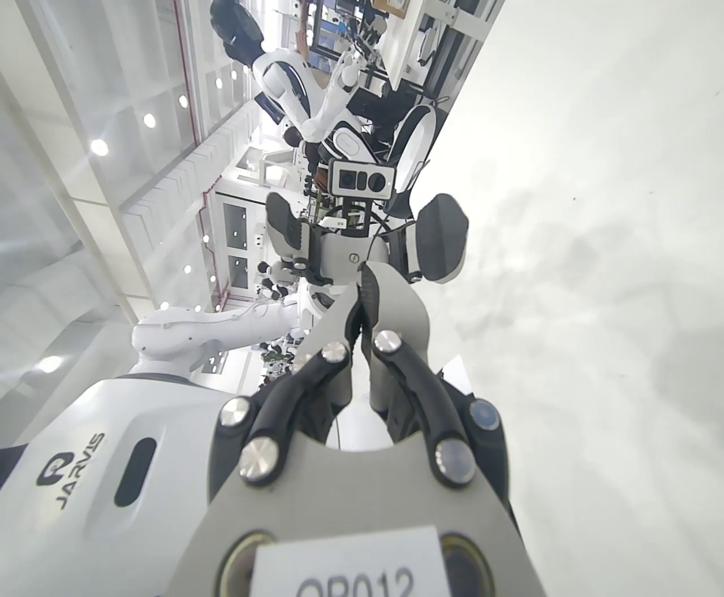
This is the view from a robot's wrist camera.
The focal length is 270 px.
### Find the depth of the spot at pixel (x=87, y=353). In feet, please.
14.1 feet

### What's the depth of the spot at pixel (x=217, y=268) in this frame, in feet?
20.5 feet

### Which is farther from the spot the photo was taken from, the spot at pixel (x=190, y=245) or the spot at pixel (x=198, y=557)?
The spot at pixel (x=190, y=245)

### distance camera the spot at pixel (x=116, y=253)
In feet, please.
14.1 feet

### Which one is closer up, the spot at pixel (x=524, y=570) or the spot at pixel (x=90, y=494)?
The spot at pixel (x=524, y=570)

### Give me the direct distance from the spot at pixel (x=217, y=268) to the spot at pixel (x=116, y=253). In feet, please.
6.7 feet

